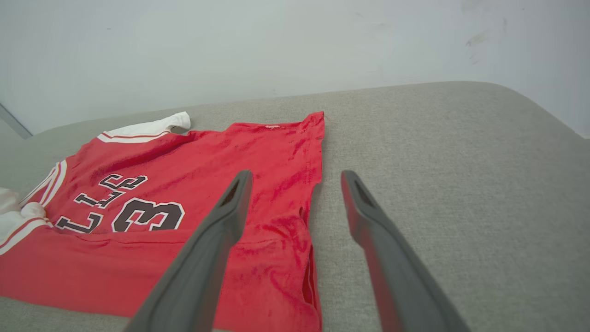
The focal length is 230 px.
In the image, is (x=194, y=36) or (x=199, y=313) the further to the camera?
(x=194, y=36)

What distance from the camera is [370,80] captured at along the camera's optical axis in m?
0.564

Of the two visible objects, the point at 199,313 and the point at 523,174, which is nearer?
the point at 199,313

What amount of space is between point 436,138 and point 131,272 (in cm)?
35.3

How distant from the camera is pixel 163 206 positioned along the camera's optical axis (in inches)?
9.64

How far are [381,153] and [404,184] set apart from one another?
0.050 meters

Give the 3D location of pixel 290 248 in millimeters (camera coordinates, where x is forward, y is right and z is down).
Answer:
(182, -3, 70)

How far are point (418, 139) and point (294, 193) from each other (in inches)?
6.73

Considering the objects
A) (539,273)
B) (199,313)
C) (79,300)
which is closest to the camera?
(199,313)

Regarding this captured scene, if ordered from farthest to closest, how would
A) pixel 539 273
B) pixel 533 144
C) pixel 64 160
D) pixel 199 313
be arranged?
pixel 64 160
pixel 533 144
pixel 539 273
pixel 199 313

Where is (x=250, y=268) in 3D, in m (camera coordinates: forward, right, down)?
(0.177, -0.034, 0.084)

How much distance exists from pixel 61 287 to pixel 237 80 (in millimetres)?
530

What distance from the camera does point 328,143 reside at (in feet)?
0.950

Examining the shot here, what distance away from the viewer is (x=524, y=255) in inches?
6.44

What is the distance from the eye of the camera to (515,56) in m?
0.489

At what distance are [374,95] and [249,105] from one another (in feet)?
0.740

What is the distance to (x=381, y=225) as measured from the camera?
7.5 centimetres

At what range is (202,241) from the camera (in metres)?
0.068

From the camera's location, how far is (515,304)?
5.65 inches

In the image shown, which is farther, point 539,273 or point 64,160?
point 64,160

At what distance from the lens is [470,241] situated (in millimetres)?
176

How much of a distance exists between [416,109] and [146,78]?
2.236 feet

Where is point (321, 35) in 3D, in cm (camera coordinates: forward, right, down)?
(51.1, 6.4, -29.0)
